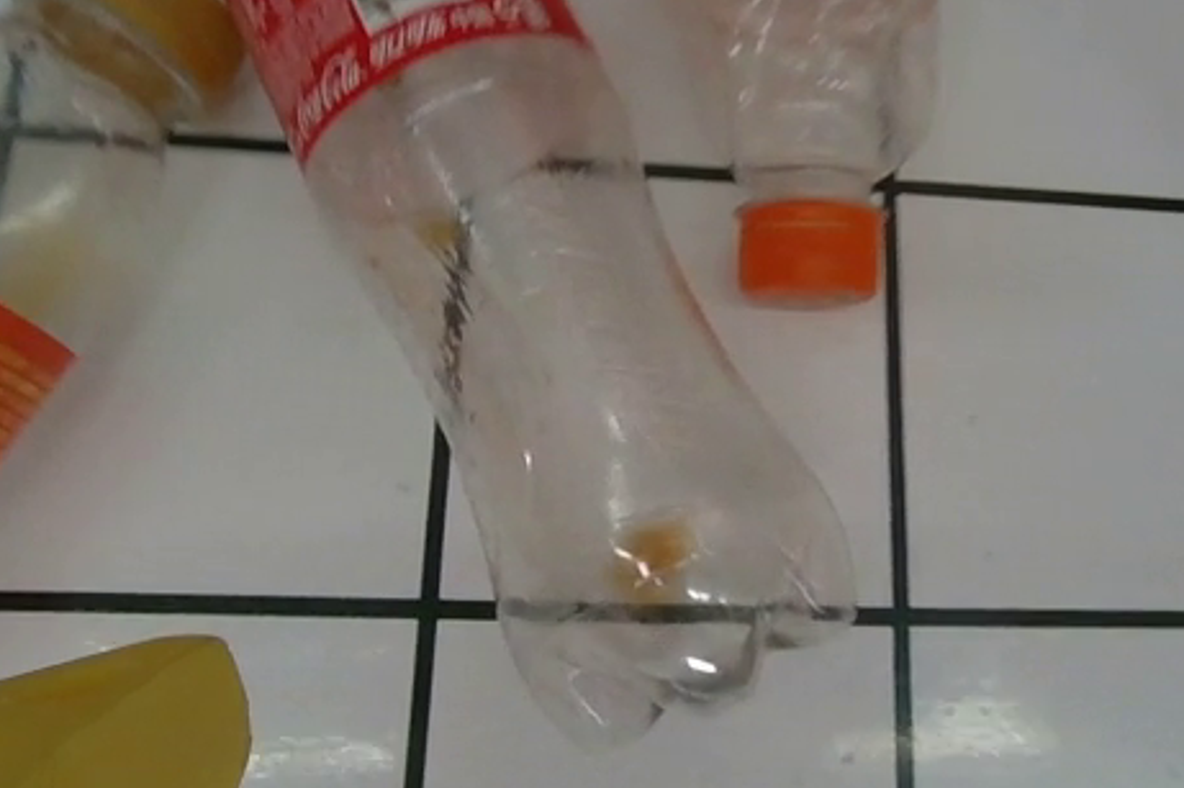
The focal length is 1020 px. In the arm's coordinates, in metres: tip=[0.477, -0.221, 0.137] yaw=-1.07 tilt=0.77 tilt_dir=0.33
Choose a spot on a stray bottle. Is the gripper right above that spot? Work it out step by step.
Stray bottle: at (44, 103)
Where the gripper would land: (664, 666)
Offset right in the picture ~ -0.134 m
Offset up in the picture ~ 0.117 m
Picture right, in the arm's axes = (cos(yaw), sin(yaw)) = (cos(-1.07), sin(-1.07)) = (0.480, -0.877)
Picture up, in the arm's axes = (-sin(yaw), cos(yaw)) = (0.877, 0.480)
Move = offset right * picture right + offset up * picture up = -0.134 * (0.480, -0.877) + 0.117 * (0.877, 0.480) = (0.038, 0.174) m
Goal = tip + move = (0.477, -0.221) + (0.038, 0.174) = (0.515, -0.047) m
Length of the move = sqrt(0.038**2 + 0.174**2) = 0.178 m
Lined up (within 0.02 m)? 0.178 >= 0.02, so no
